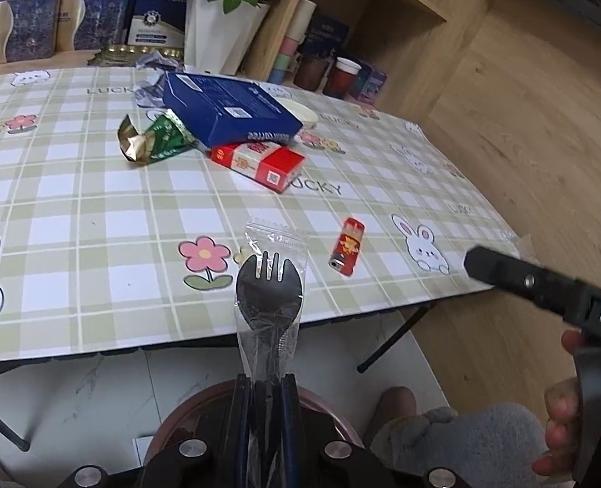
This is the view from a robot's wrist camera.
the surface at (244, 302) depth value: 147mm.
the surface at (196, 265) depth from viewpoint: 254mm.
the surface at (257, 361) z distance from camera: 128mm.
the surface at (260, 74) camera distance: 701mm.
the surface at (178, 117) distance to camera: 357mm.
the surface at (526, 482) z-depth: 227mm.
